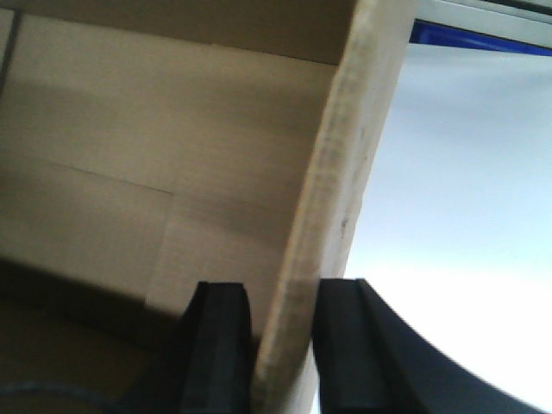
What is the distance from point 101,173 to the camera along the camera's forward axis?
14.13 inches

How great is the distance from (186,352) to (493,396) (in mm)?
53

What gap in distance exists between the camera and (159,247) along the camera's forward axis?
0.340 m

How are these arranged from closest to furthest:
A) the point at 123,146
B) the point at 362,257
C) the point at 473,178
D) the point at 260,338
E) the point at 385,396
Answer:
the point at 385,396
the point at 260,338
the point at 123,146
the point at 362,257
the point at 473,178

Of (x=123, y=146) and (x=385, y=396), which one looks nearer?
(x=385, y=396)

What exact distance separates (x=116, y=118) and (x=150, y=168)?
5.5 cm

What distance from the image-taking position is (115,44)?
366mm

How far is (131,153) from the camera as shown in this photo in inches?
13.93

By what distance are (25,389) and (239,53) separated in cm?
26.3

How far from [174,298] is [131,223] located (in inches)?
2.80

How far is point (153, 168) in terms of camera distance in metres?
0.348

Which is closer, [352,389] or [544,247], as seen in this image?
[352,389]

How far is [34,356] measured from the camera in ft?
0.807

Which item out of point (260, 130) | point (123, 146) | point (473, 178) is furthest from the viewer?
point (473, 178)

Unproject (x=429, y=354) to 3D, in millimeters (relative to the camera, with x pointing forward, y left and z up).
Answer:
(74, -27, -28)

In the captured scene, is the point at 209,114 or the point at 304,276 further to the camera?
the point at 209,114

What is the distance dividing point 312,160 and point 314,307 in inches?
1.42

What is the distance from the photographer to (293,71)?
0.329 meters

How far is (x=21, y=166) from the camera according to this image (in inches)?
14.92

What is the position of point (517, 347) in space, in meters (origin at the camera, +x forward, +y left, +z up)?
(0.417, -0.235, -0.150)

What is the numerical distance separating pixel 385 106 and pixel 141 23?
0.214 m

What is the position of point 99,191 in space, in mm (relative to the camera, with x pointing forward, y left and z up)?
(357, 146, 1)

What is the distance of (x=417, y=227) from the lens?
0.500m
